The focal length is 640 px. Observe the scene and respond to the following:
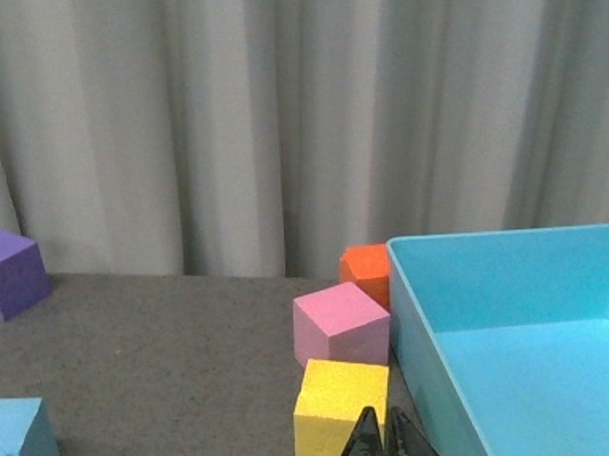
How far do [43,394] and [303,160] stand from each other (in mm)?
343

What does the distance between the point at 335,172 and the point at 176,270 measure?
209 mm

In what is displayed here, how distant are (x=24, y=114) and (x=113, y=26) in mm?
144

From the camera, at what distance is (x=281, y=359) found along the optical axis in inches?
22.21

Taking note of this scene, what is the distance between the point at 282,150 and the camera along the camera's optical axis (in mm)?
664

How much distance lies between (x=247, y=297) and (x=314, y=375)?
235 millimetres

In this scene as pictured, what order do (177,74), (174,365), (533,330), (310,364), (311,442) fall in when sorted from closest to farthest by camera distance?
(311,442) → (310,364) → (174,365) → (533,330) → (177,74)

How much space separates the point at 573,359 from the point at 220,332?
12.73 inches

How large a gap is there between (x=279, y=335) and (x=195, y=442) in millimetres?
154

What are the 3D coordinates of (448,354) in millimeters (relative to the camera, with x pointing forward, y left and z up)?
(562, -130, -114)

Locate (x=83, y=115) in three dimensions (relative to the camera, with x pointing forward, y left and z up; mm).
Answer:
(629, 214, 108)

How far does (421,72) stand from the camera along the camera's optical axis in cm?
65.3

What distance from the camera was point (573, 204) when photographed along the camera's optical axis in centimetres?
70.0

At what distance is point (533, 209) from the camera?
0.704 meters

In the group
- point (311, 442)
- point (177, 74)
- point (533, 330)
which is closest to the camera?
point (311, 442)

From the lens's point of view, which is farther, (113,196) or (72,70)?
(113,196)

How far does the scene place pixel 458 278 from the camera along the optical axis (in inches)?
22.44

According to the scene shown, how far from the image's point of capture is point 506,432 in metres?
0.472

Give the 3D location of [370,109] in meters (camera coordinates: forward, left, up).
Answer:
(0.617, -0.063, 0.112)

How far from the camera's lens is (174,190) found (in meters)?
0.678

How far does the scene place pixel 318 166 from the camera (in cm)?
68.3

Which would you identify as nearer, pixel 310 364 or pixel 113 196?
pixel 310 364

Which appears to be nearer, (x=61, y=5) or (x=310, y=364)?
(x=310, y=364)
